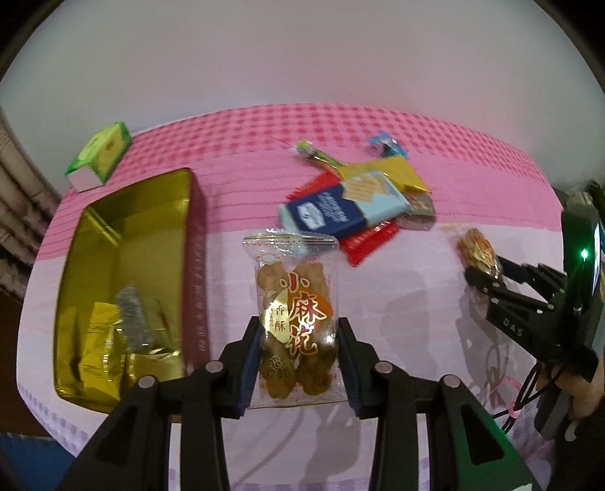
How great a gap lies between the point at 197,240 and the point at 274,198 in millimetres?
98

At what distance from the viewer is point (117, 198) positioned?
21.5cm

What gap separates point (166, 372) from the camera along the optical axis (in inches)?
6.51

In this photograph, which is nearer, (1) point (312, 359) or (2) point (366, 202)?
(1) point (312, 359)

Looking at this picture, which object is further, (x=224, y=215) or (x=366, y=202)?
(x=224, y=215)

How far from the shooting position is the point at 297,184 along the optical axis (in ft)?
0.849

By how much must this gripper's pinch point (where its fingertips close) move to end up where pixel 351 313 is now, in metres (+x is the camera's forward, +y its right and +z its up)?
(0.058, 0.046, -0.010)

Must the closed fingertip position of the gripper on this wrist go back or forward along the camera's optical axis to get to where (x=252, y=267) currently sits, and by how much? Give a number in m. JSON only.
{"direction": "forward", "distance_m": 0.082}

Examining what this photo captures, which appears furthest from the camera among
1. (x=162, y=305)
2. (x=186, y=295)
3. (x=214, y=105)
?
(x=214, y=105)

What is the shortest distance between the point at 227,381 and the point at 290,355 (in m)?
0.035

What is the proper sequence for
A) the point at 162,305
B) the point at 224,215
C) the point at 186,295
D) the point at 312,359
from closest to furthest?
the point at 312,359 < the point at 186,295 < the point at 162,305 < the point at 224,215

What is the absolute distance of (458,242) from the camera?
0.703 feet

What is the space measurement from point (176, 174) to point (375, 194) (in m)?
0.206

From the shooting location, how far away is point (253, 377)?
0.285 ft

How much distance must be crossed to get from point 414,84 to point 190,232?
45.1 centimetres

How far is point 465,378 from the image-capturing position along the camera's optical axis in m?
0.152

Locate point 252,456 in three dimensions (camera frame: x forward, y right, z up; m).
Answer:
(0.133, -0.036, -0.156)

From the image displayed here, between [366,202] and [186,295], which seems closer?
[186,295]

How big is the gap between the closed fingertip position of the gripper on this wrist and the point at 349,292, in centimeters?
8.1

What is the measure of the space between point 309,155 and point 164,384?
26.8 cm

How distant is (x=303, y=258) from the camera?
121mm

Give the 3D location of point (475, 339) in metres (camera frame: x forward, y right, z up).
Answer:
(0.168, 0.174, -0.078)

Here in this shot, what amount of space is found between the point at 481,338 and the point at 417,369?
0.083 metres

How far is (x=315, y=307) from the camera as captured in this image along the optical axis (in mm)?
107

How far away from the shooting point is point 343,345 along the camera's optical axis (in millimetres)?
96

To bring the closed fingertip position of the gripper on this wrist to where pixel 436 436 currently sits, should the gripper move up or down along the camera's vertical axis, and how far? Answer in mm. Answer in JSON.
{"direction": "down", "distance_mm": 23}

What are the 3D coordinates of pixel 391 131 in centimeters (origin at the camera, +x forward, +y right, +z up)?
(31.7, 15.3, 21.1)
